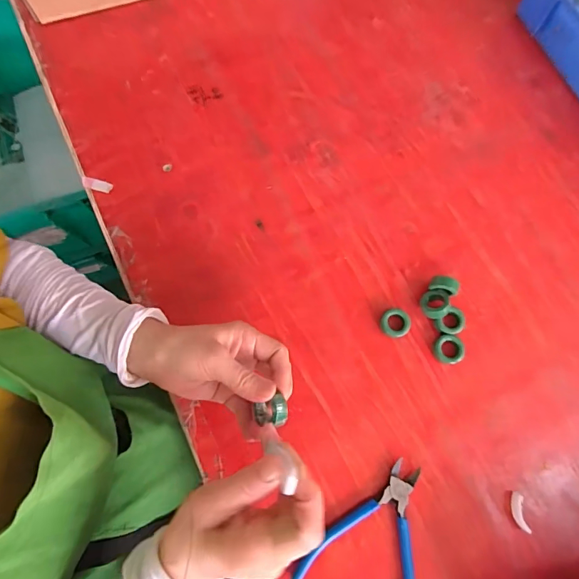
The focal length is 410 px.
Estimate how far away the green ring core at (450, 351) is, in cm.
44.2
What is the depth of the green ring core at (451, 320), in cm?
44.7
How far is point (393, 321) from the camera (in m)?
0.440
